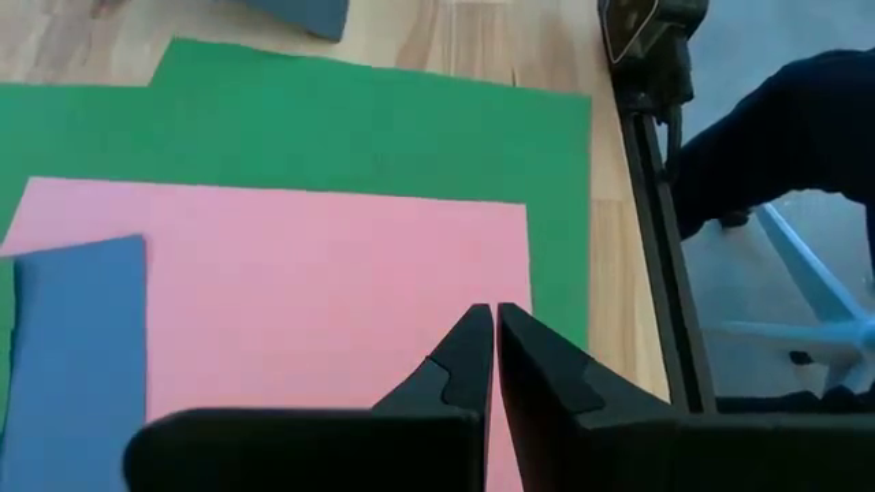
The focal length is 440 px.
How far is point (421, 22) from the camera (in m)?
0.259
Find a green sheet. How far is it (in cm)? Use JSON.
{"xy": [248, 118], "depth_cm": 22.7}
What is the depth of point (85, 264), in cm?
19.3
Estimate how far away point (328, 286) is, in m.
0.197
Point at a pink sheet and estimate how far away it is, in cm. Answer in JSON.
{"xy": [315, 286], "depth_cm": 19.7}
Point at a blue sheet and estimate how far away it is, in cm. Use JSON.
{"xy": [77, 391], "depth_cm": 17.4}
